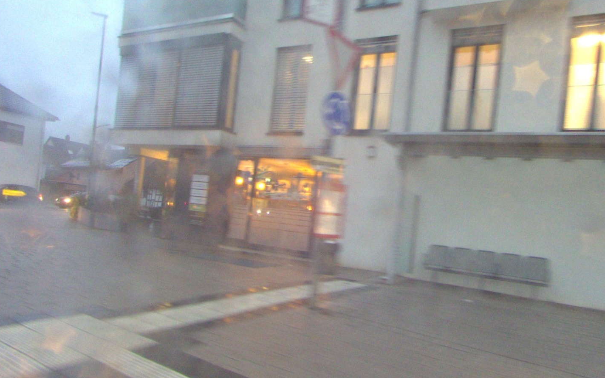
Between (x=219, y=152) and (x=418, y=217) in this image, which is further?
(x=219, y=152)

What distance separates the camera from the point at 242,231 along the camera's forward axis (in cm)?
1274

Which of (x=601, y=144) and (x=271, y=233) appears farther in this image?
(x=271, y=233)

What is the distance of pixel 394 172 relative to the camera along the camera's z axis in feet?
33.8

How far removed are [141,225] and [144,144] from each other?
2643 millimetres

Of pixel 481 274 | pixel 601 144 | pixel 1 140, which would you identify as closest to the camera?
pixel 601 144

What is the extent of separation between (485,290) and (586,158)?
3442mm

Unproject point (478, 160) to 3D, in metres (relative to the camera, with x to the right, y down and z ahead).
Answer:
(3.99, -0.62, 9.30)

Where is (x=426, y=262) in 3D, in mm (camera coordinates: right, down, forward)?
(2938, 1673, 9636)

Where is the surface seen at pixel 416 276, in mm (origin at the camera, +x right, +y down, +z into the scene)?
(2726, 2007, 9707)

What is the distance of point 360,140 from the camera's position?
35.7 feet

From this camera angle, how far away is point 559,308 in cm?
778

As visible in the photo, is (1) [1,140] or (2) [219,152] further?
(1) [1,140]

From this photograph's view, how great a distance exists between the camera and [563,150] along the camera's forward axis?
7.17 m

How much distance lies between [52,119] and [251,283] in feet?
137

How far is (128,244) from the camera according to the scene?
38.0 feet

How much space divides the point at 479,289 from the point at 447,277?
76 centimetres

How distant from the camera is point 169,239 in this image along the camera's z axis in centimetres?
1403

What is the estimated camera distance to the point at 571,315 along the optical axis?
278 inches

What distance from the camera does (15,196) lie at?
29441mm

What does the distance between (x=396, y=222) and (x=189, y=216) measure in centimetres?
686

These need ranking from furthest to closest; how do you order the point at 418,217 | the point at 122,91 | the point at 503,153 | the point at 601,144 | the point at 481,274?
the point at 122,91 → the point at 418,217 → the point at 481,274 → the point at 503,153 → the point at 601,144

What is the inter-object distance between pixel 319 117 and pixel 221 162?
8007 millimetres
